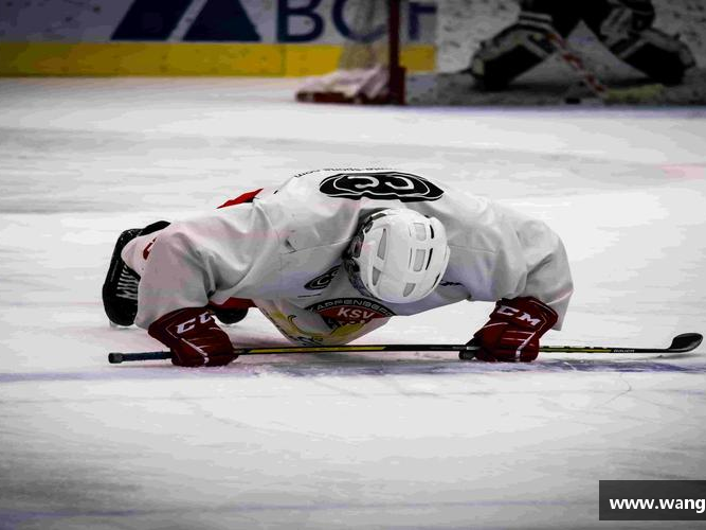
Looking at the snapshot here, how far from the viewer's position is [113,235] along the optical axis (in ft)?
45.5

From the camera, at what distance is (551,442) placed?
682 centimetres

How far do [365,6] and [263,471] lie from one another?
1198 inches

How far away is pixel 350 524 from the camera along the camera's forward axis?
5.64 m

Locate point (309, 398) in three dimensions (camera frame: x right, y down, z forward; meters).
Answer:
(-0.11, 0.33, 7.65)

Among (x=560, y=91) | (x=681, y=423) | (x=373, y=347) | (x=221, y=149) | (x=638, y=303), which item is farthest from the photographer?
(x=560, y=91)

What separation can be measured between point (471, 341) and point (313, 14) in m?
34.1

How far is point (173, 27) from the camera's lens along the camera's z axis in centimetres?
4175

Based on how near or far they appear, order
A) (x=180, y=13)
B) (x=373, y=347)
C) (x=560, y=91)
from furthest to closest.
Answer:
(x=180, y=13) → (x=560, y=91) → (x=373, y=347)

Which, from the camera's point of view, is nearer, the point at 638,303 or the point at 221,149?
the point at 638,303

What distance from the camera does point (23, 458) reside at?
21.2ft

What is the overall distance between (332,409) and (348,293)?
3.19 feet

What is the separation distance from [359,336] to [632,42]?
2463cm

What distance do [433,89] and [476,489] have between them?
27.4 meters

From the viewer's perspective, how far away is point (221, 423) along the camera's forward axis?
23.3 feet

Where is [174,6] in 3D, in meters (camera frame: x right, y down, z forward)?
(-2.43, -3.50, 41.62)

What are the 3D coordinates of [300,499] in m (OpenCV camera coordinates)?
(-0.10, 0.45, 5.92)

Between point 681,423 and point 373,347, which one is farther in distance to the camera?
point 373,347

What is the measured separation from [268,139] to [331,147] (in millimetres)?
1470

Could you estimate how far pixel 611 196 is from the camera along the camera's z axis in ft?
56.1

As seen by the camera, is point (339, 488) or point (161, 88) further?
point (161, 88)

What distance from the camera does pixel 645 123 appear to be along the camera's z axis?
28.1 meters

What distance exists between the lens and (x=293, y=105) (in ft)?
105
